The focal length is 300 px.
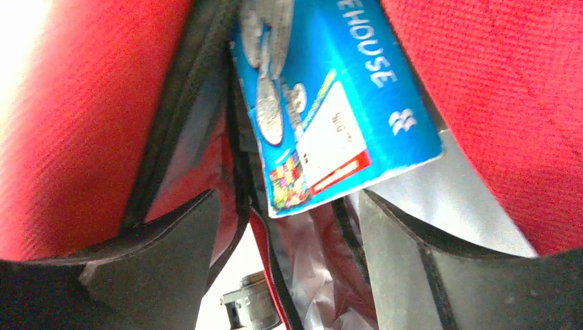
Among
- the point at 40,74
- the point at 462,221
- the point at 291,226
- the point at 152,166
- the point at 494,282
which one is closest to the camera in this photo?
the point at 494,282

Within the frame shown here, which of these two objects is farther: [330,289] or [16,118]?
[330,289]

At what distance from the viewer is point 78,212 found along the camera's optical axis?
96 mm

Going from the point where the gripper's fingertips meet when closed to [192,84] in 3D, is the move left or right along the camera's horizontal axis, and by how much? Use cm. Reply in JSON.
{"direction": "left", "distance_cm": 2.9}

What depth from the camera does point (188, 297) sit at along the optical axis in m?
0.106

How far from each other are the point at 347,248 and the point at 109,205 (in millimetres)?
217

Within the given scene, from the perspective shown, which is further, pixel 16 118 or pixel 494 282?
pixel 16 118

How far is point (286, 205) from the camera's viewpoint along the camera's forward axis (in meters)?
0.140

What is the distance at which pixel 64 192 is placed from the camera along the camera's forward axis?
9.1cm

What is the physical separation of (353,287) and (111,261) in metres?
0.230

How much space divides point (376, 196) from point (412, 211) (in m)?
0.084

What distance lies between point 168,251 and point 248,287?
15.93 inches

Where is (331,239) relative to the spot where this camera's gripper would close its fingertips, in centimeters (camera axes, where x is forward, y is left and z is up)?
(12.2, -4.6, -5.2)

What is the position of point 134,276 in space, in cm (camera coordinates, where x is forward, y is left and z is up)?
(7.0, 3.7, -2.7)

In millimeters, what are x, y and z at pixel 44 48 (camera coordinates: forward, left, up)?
(84, 70, 33)

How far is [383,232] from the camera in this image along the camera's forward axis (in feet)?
0.358

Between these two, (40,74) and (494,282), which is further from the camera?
(40,74)

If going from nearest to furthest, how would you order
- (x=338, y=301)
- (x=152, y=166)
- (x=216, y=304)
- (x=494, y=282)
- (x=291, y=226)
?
(x=494, y=282), (x=152, y=166), (x=338, y=301), (x=291, y=226), (x=216, y=304)

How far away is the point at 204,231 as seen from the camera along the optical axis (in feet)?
0.411

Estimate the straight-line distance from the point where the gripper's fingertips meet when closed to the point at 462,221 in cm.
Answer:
10.7

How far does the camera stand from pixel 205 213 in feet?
0.417

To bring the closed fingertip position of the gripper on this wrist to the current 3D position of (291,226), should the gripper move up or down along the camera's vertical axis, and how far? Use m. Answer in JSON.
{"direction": "down", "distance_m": 0.041}

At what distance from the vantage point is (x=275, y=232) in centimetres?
27.7

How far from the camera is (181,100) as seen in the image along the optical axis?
10.6 centimetres

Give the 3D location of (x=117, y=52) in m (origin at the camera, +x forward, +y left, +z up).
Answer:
(0.087, 0.051, 0.033)

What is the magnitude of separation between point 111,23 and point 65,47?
1.5cm

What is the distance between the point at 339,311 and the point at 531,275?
0.722ft
